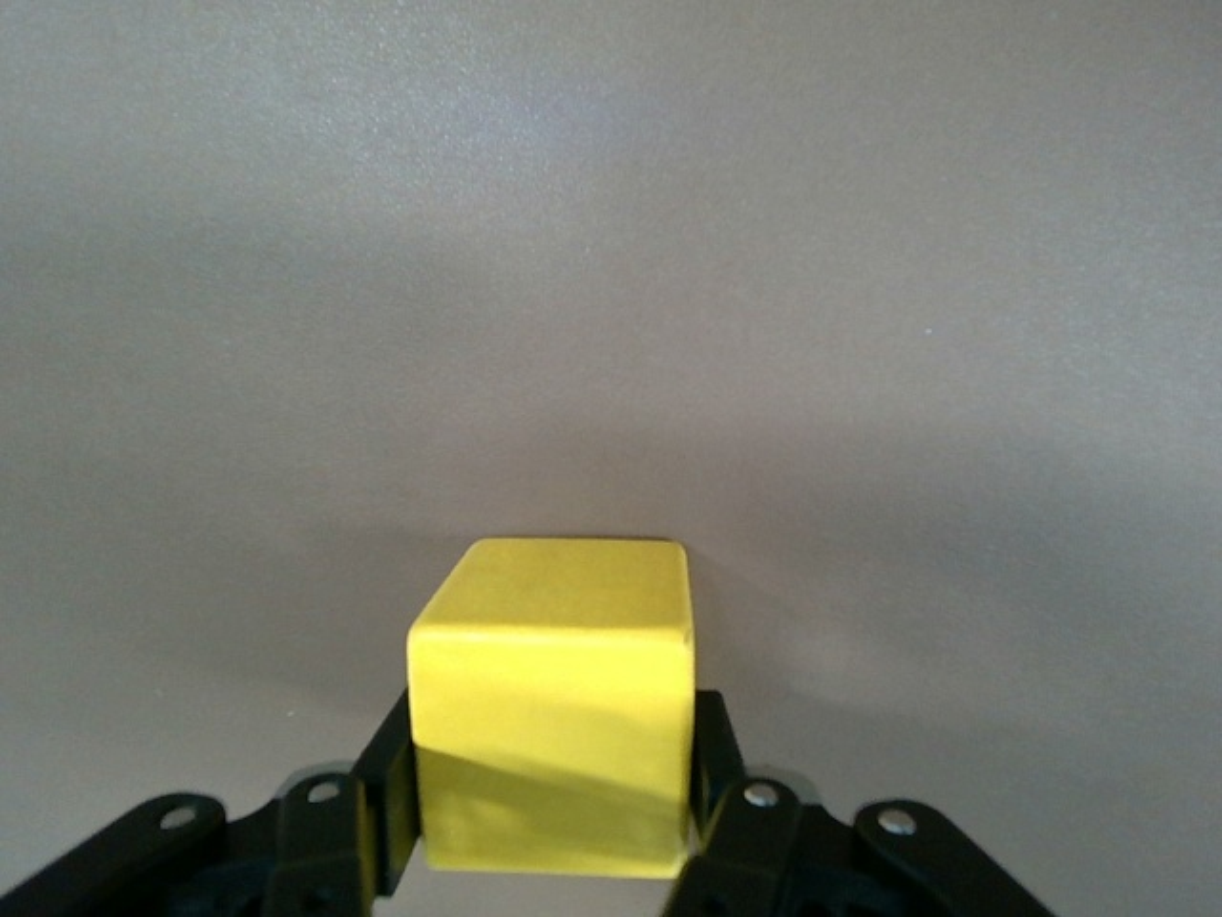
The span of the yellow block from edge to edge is 4.8 cm.
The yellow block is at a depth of 12.3 cm.
